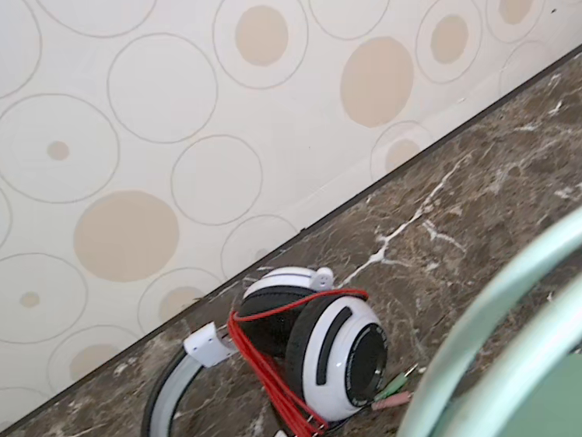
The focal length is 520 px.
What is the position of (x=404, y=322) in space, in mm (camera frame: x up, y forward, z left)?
(-97, 503, -115)

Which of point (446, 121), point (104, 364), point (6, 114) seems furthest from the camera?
point (446, 121)

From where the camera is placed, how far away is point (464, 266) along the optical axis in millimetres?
519

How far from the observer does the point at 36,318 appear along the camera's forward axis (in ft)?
2.019

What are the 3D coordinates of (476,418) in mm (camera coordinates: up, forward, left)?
(-23, 61, -23)

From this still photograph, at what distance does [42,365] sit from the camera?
2.106ft

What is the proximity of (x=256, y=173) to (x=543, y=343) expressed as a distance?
58.5cm

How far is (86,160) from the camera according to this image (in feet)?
1.843

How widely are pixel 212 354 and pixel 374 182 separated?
0.999ft

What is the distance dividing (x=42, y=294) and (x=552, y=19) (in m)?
0.715

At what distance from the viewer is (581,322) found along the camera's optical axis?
0.058 m

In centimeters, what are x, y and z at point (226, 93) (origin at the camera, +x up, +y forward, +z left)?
(12.2, 58.2, 6.2)

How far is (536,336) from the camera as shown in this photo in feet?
0.198

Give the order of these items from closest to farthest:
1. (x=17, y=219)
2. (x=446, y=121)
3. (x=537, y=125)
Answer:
(x=17, y=219)
(x=537, y=125)
(x=446, y=121)

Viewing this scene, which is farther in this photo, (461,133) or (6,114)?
(461,133)

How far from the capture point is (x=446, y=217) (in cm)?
57.4

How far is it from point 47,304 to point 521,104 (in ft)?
1.989

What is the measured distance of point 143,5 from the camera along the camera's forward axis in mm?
517

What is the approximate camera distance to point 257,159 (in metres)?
0.630

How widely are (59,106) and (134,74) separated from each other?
70 mm

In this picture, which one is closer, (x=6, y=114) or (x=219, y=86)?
(x=6, y=114)

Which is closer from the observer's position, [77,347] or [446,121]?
[77,347]

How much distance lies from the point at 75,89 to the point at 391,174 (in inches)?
14.13
